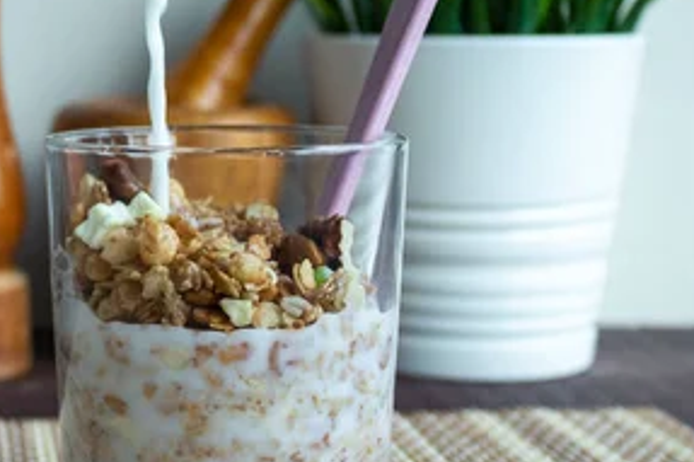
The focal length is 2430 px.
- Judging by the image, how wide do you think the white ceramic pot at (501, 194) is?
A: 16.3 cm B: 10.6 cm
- B
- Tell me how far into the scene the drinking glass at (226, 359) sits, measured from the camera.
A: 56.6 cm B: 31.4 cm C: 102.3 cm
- A
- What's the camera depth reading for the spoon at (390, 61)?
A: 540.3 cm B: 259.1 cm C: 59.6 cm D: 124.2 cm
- C
